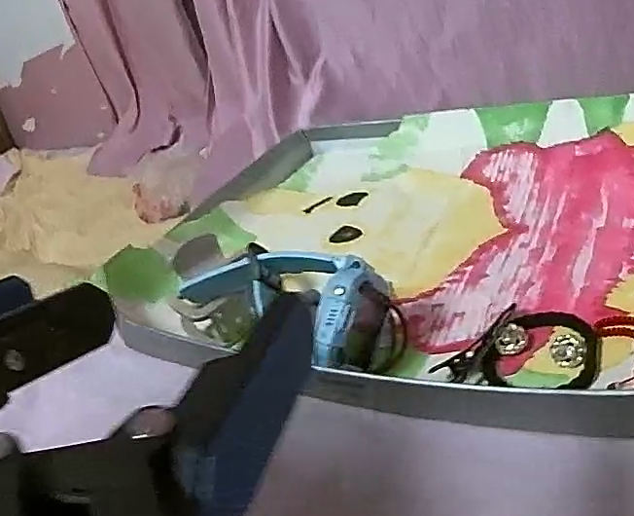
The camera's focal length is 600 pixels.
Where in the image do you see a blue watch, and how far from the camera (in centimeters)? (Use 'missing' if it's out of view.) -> column 353, row 305, 25cm
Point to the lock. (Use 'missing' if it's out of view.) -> missing
